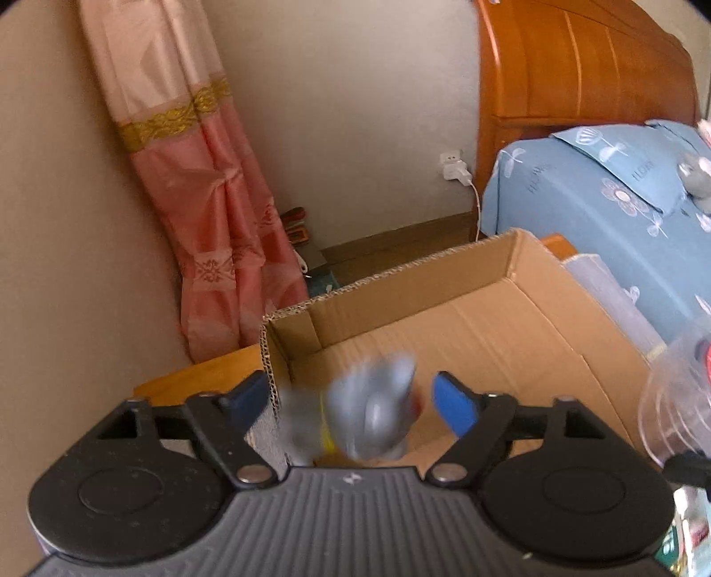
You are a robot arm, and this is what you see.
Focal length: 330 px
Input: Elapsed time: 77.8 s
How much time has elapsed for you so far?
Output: 77.8 seconds have elapsed.
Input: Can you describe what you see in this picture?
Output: My black gripper is in front of an open cardboard box with a blurry grey object near its jaws, in a bedroom with a pink curtain and a bed with blue bedding.
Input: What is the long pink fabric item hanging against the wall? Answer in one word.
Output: Curtain
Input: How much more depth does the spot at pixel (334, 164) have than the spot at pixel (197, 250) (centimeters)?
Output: 31.6
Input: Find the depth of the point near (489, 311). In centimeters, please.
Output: 29.8
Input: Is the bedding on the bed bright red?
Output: No, the bedding is blue.
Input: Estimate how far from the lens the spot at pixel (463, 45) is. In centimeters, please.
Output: 74.5
